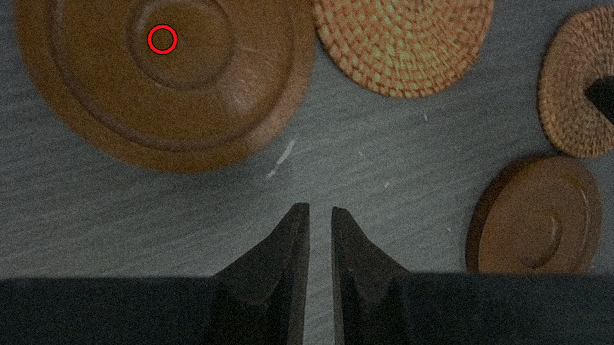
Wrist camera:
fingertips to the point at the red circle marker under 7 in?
yes
